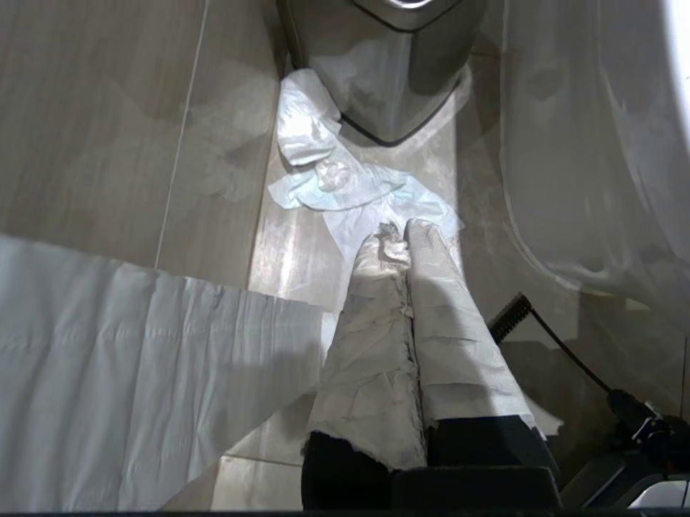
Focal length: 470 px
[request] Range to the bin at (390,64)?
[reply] Somewhere near 47.2 cm.
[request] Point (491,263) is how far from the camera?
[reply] Looks like 66.1 cm.
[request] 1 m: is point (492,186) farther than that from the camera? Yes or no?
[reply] No.
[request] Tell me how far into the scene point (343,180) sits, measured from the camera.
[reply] I'd estimate 66.1 cm.
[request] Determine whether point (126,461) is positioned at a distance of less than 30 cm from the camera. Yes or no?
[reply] Yes.
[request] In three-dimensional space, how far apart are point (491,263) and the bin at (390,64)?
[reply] It's about 32.0 cm.
